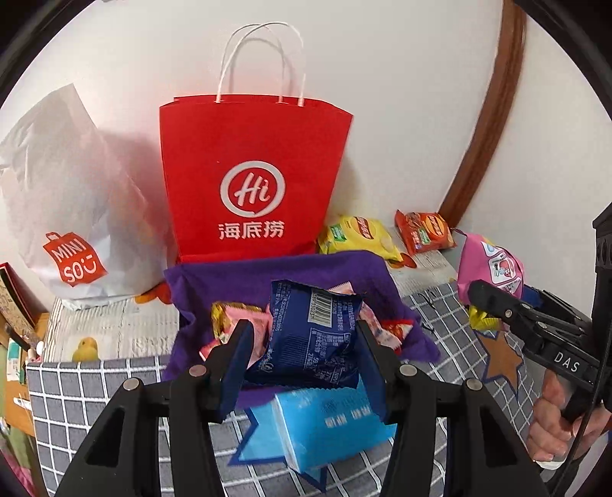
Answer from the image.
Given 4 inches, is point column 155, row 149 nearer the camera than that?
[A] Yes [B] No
B
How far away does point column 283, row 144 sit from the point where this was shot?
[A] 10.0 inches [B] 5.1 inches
A
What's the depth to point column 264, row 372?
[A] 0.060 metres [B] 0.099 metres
B
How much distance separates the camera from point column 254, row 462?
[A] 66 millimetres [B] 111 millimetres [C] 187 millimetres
C
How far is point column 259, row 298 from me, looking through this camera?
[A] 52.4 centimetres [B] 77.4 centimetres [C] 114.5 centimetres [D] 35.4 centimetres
D
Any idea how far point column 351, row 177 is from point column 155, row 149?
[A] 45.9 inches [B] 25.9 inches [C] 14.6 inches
C
